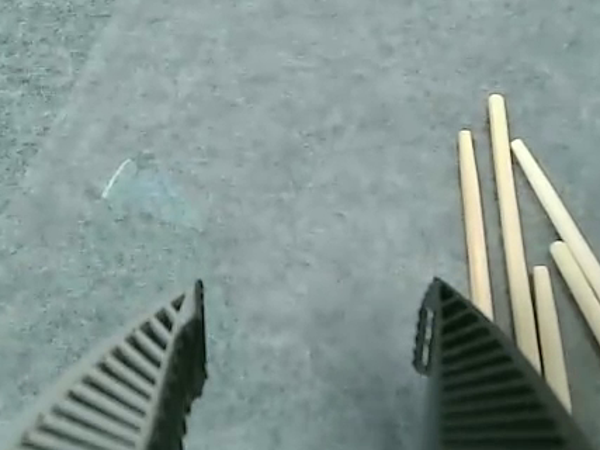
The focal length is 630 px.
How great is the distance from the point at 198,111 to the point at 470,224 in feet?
0.372

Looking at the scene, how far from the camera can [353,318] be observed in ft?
0.683

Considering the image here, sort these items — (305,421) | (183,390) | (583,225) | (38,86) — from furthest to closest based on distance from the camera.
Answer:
(38,86) → (583,225) → (305,421) → (183,390)

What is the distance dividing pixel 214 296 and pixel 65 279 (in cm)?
5.5

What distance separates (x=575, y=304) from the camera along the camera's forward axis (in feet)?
0.675

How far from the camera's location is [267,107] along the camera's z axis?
25.1cm

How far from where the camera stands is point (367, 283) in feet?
0.701

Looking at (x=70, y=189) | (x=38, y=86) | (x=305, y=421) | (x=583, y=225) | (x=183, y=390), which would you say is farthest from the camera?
(x=38, y=86)

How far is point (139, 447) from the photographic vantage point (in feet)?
0.281

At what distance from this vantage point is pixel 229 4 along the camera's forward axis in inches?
11.04

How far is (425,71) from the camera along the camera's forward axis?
0.254 metres

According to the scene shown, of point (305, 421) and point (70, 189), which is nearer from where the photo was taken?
point (305, 421)

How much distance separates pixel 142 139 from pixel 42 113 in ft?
0.159

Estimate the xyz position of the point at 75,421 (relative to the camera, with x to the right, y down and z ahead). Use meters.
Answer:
(-0.032, 0.028, 0.090)

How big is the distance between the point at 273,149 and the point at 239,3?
82mm

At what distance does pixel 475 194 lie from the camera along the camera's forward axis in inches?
8.73

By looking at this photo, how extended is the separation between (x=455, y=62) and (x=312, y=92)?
0.058 metres

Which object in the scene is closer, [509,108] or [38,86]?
[509,108]

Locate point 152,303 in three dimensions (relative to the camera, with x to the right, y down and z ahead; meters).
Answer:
(-0.050, 0.027, 0.215)

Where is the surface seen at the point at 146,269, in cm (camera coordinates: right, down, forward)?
(-5.4, 1.6, 22.2)

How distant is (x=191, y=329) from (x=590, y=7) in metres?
0.226

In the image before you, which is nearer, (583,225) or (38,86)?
(583,225)

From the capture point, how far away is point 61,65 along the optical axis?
0.272m
